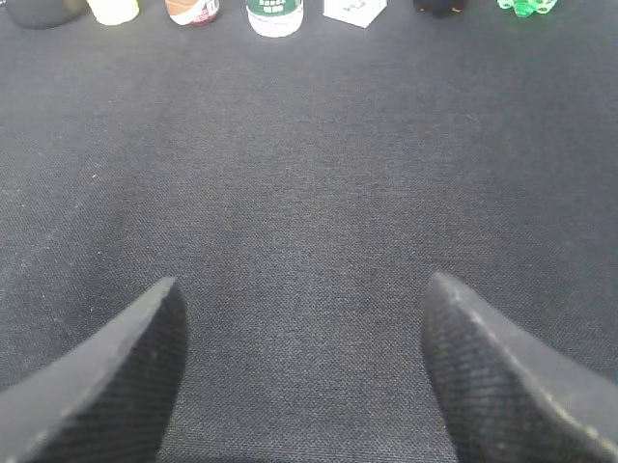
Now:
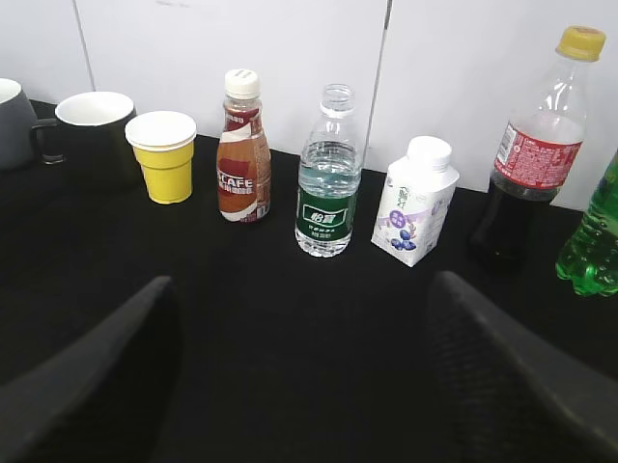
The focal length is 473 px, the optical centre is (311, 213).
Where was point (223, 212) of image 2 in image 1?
[173, 16]
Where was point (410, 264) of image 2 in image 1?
[365, 25]
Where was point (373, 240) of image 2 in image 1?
[325, 13]
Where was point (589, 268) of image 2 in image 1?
out of view
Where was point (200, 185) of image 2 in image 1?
[146, 2]
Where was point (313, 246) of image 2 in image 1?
[270, 25]
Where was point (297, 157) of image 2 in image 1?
out of view
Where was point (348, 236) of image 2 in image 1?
[301, 6]
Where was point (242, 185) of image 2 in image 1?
out of view
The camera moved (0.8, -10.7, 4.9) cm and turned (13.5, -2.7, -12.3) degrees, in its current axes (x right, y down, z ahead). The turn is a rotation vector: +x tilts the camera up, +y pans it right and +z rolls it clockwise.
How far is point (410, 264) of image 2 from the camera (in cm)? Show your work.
Same point in image 1: (365, 25)
Lens distortion: small
Corrected for the turn = (365, 25) rotated by (-13.5, 2.7, 12.3) degrees = (409, 160)
Disparity in y = 160 - 264 = -104 px
Pixels from centre = 160 - 213 = -53 px
Depth = (focal length * move down - pixels from centre * move ahead) / disparity = (473 * (-10.7) - (-53) * 4.9) / (-104) = (-5061.1 - (-259.7)) / (-104) = -4801.4 / (-104) = 46.2 cm
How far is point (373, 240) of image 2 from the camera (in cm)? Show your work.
Same point in image 1: (325, 13)
Lens distortion: small
Corrected for the turn = (325, 13) rotated by (-13.5, 2.7, 12.3) degrees = (374, 142)
Disparity in y = 142 - 240 = -98 px
Pixels from centre = 142 - 213 = -71 px
Depth = (focal length * move down - pixels from centre * move ahead) / disparity = (473 * (-10.7) - (-71) * 4.9) / (-98) = (-5061.1 - (-347.9)) / (-98) = -4713.2 / (-98) = 48.1 cm
